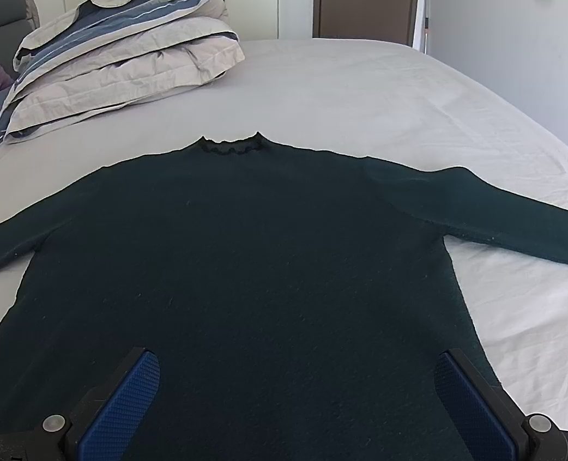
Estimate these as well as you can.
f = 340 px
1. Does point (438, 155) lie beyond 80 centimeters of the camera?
No.
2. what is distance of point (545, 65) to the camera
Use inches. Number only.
48
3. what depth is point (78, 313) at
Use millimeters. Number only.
298
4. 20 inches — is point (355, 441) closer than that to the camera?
Yes.
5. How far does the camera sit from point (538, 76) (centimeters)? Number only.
129
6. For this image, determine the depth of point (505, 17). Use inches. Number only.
55
